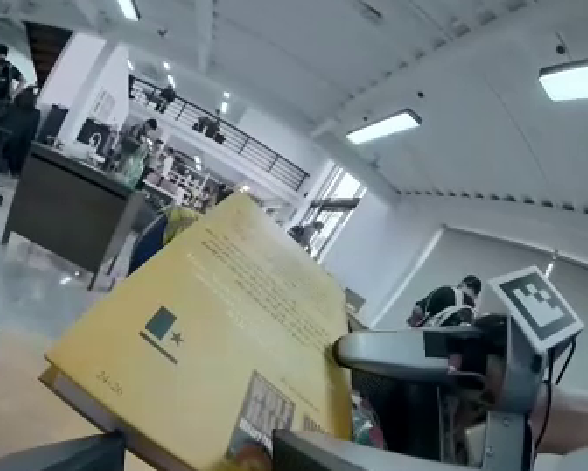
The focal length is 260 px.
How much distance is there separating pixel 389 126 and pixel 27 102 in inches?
142.47

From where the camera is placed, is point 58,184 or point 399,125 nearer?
point 58,184

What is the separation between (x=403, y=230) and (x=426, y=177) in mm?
902

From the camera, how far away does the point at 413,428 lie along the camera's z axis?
17.0cm

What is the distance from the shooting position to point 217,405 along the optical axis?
8.5 centimetres

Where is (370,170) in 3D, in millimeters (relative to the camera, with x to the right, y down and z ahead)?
(1309, -1115, 4844)

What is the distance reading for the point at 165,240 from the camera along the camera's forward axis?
3.047ft

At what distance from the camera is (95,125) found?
3.506 metres

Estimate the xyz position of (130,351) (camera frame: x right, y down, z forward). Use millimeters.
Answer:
(-58, 40, 76)

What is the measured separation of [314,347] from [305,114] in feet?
15.532

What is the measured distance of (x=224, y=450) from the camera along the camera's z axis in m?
0.075

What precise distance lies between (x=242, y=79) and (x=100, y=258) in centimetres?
372.8

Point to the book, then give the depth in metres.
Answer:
(212,316), 0.109 metres

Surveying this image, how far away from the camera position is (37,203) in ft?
3.975

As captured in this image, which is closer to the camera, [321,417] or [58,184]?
[321,417]

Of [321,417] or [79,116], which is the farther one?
[79,116]

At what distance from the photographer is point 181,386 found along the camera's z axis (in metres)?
0.081

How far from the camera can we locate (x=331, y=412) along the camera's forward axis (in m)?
0.122
